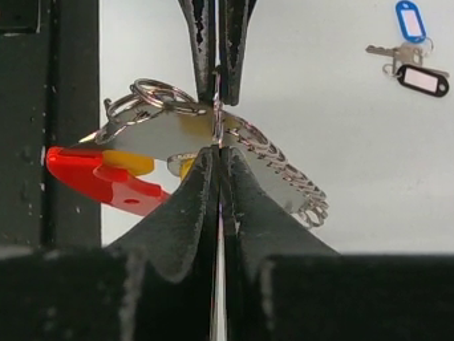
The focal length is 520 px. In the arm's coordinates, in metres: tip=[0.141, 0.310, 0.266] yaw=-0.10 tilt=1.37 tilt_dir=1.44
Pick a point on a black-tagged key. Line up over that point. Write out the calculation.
Black-tagged key: pixel (418, 78)
Where the gripper would land: (178, 282)
Offset right in the picture ≈ 0.206 m
Offset up in the picture ≈ 0.173 m
Picture right, in the arm's axes = (cos(yaw), sin(yaw)) = (cos(-0.10), sin(-0.10)) = (0.995, -0.100)
Picture up, in the arm's axes = (-sin(yaw), cos(yaw)) = (0.100, 0.995)
Move = offset right × picture right + offset up × picture up = 0.206 × (0.995, -0.100) + 0.173 × (0.100, 0.995) = (0.222, 0.152) m
Target = tip + move = (0.141, 0.310) + (0.222, 0.152) = (0.363, 0.462) m
Distance to move = √(0.222² + 0.152²) = 0.269 m
Already lined up (within 0.02 m)? 0.269 ≥ 0.02, so no
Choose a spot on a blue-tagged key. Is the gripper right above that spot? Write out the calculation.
Blue-tagged key: pixel (409, 16)
Where the gripper would land: (178, 282)
Offset right in the picture ≈ 0.208 m
Offset up in the picture ≈ 0.241 m
Picture right, in the arm's axes = (cos(yaw), sin(yaw)) = (cos(-0.10), sin(-0.10)) = (0.995, -0.100)
Picture up, in the arm's axes = (-sin(yaw), cos(yaw)) = (0.100, 0.995)
Move = offset right × picture right + offset up × picture up = 0.208 × (0.995, -0.100) + 0.241 × (0.100, 0.995) = (0.231, 0.219) m
Target = tip + move = (0.141, 0.310) + (0.231, 0.219) = (0.372, 0.529) m
Distance to move = √(0.231² + 0.219²) = 0.318 m
Lined up (within 0.02 m)? 0.318 ≥ 0.02, so no
